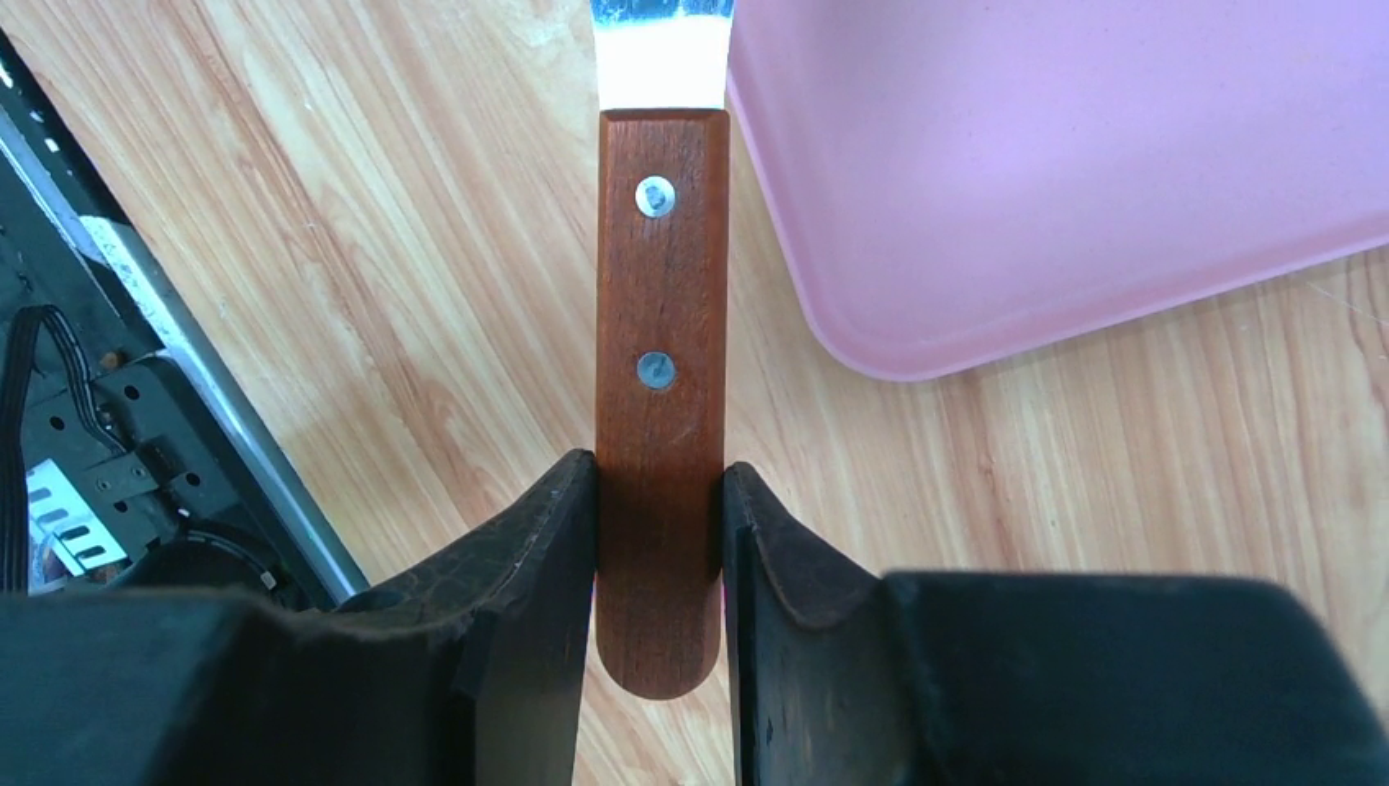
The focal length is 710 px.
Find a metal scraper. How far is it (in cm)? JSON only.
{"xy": [657, 36], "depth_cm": 11.1}
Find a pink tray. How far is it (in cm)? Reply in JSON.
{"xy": [1049, 164], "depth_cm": 20.9}
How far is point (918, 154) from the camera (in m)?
0.212
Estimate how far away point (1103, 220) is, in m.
0.213
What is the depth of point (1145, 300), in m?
0.220
